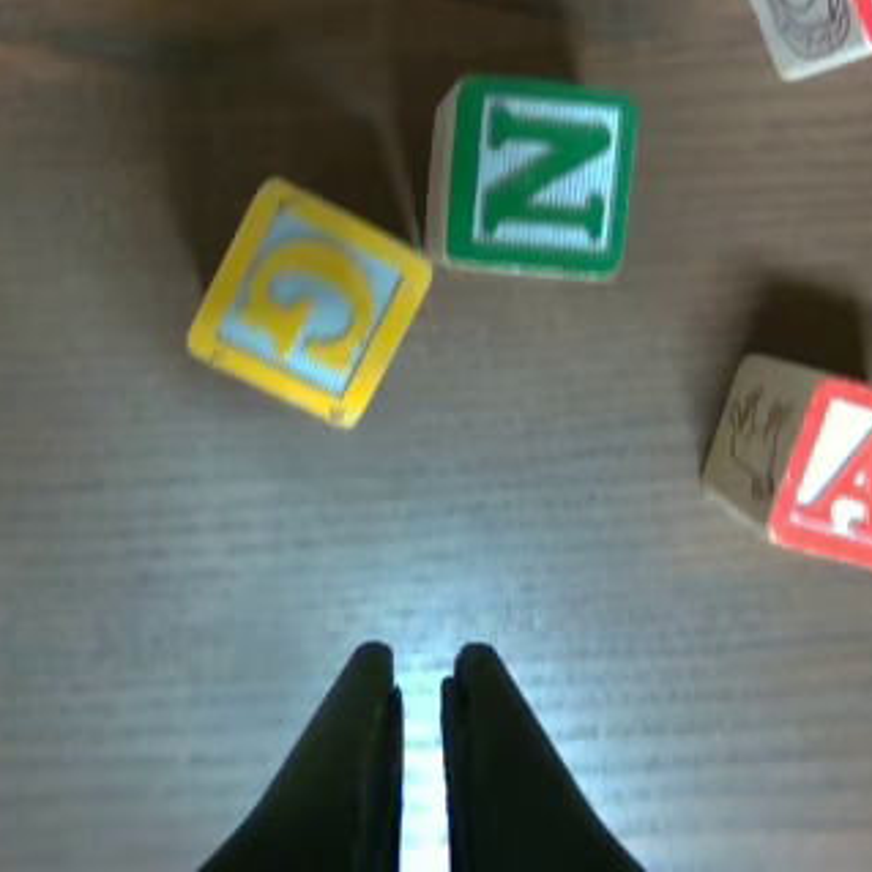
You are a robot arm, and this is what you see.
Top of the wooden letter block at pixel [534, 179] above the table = 0.030 meters
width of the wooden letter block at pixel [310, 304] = 0.029 meters
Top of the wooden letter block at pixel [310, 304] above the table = 0.031 meters
